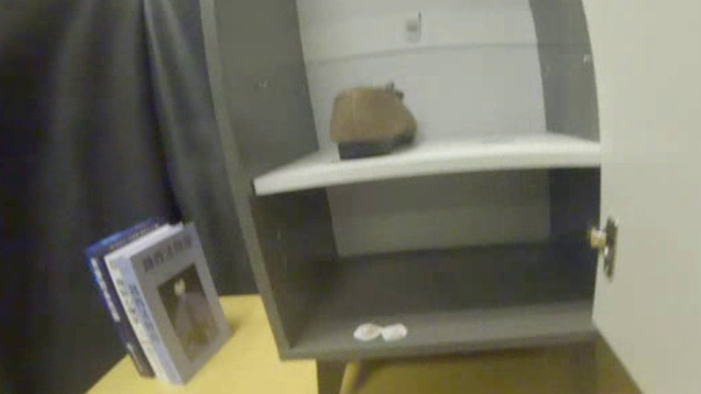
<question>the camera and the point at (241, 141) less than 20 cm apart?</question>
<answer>Nope</answer>
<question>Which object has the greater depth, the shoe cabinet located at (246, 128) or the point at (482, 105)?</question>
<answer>The point at (482, 105)</answer>
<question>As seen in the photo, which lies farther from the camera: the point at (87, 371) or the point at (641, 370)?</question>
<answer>The point at (87, 371)</answer>
